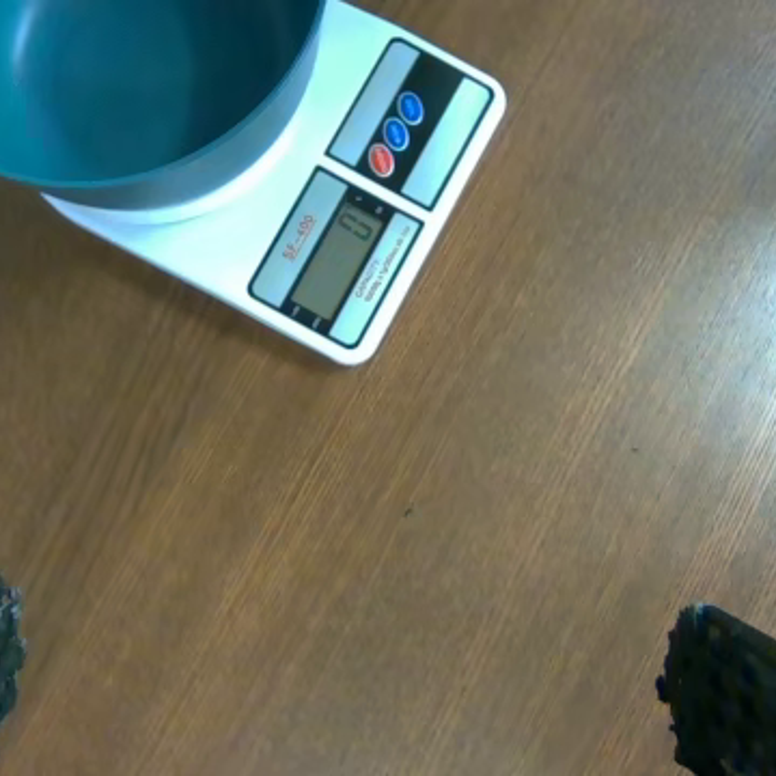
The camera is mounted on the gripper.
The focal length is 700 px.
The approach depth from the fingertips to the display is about 24.4 centimetres.
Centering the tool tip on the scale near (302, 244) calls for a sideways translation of 2.3 centimetres left.
